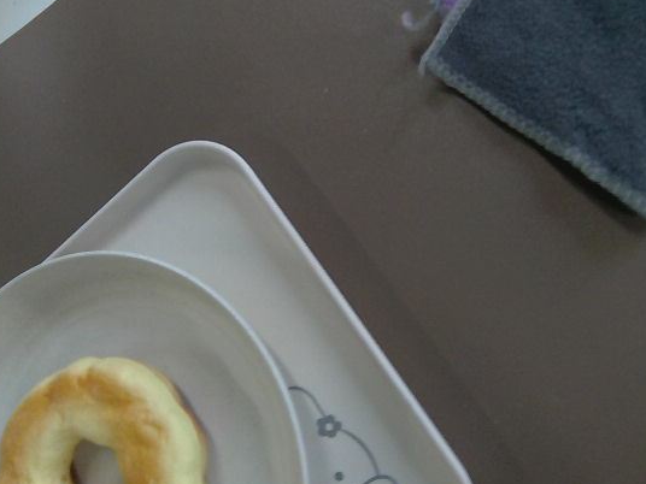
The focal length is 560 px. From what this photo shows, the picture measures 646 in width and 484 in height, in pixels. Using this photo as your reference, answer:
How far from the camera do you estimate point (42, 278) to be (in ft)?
0.90

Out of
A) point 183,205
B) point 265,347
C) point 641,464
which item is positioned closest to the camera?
point 641,464

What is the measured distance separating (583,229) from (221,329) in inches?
6.13

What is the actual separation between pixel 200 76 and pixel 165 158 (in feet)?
0.15

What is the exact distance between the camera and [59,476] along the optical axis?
258 mm

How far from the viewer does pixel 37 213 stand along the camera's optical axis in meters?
0.31

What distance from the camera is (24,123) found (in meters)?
0.32

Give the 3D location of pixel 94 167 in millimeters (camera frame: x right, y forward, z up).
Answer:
(-123, 300, 40)

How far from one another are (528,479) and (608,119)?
141mm

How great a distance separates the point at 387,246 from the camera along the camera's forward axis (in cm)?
24.0

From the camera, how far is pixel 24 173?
31.9 cm

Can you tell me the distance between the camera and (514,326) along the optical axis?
0.721 ft

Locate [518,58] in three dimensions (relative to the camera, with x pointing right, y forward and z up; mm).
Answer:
(79, 222, 74)

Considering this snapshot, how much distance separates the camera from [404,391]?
0.22 meters

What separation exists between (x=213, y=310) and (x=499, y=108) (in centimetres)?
14.8

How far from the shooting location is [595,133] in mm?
211

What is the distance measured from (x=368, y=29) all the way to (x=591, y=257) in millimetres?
137

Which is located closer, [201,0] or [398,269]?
[398,269]

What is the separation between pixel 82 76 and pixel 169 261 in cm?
12.2

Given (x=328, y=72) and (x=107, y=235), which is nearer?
(x=328, y=72)

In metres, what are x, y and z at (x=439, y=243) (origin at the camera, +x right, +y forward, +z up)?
(0.049, 0.233, -0.001)

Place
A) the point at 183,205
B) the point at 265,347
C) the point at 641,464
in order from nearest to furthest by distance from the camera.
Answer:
the point at 641,464 → the point at 265,347 → the point at 183,205

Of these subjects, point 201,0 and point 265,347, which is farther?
point 201,0
